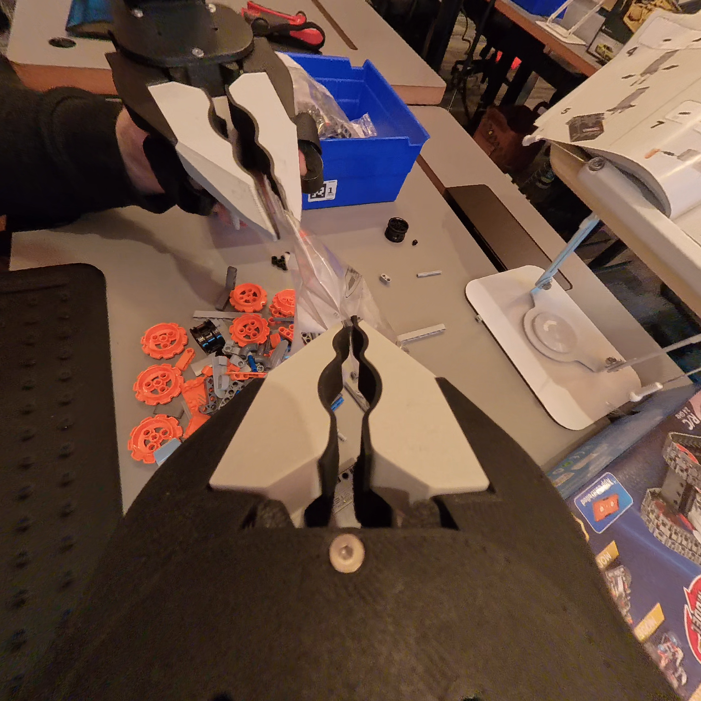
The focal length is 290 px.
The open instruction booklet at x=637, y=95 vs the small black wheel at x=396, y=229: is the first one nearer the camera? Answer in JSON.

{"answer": true}

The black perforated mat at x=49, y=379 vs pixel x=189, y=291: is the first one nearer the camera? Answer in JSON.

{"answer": true}

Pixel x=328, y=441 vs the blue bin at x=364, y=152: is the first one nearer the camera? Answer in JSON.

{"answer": true}

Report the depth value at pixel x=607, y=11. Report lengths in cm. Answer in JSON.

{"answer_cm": 130.2}

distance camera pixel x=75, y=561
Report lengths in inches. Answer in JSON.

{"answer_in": 7.8}

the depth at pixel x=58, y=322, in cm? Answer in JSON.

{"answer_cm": 27.0}

